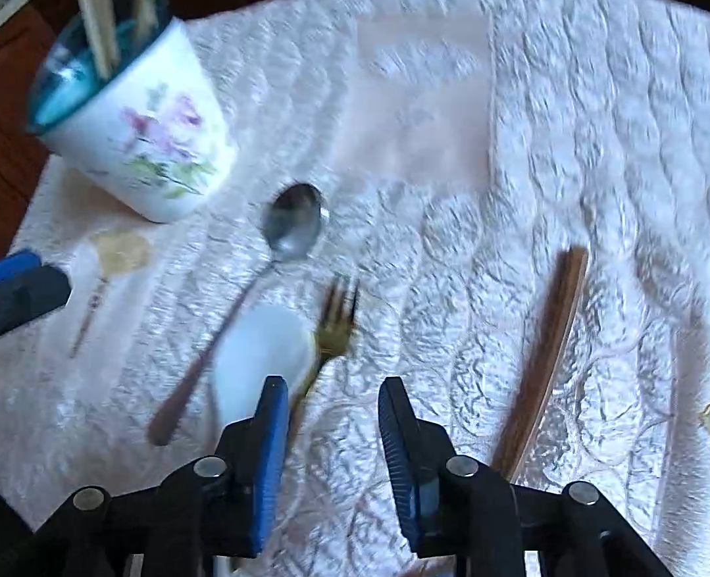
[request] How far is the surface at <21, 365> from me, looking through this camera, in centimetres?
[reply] The camera is 23.1 cm from the surface at <21, 365>.
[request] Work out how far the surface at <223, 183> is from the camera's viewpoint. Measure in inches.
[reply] Around 10.0 in.
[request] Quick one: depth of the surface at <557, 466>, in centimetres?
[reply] Somewhere near 12.9 cm.
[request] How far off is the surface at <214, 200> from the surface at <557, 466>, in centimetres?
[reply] Roughly 24.1 cm.
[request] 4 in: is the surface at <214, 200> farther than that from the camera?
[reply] yes
